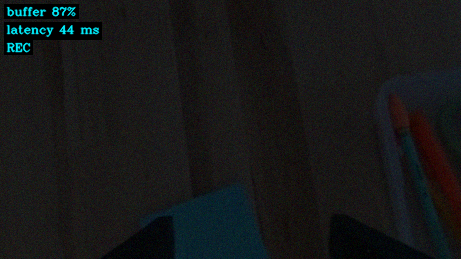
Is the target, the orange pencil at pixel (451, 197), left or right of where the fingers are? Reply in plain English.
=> Relative to the gripper, the orange pencil at pixel (451, 197) is on the right.
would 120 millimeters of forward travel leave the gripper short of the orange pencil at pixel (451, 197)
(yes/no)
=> Yes
